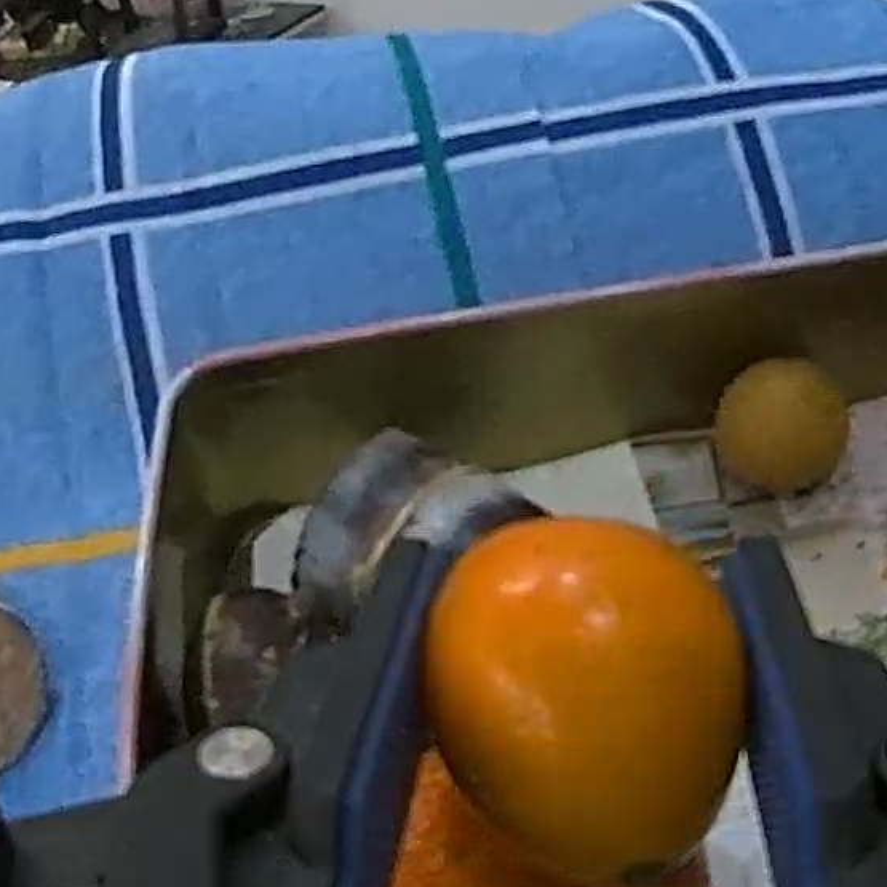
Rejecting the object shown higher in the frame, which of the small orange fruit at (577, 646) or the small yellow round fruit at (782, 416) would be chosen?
the small orange fruit

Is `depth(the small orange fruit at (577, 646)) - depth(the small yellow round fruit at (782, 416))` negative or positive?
negative

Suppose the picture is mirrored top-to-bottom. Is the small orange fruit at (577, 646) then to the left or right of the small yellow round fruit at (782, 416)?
left

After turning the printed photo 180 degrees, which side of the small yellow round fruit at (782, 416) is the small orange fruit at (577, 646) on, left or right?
right

